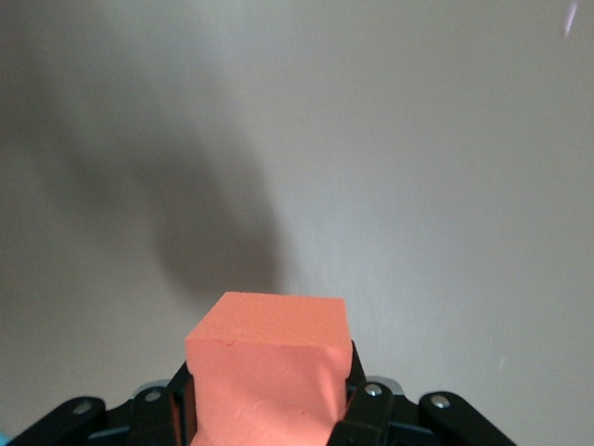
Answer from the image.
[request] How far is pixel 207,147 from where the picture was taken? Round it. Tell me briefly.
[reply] 26 cm or so.
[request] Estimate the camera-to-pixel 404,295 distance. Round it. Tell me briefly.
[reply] That's 28 cm.
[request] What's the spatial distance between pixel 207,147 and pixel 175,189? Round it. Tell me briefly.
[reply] I get 4 cm.
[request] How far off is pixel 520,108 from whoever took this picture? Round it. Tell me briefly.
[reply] Approximately 27 cm.
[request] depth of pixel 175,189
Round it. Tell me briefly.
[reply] The depth is 26 cm.
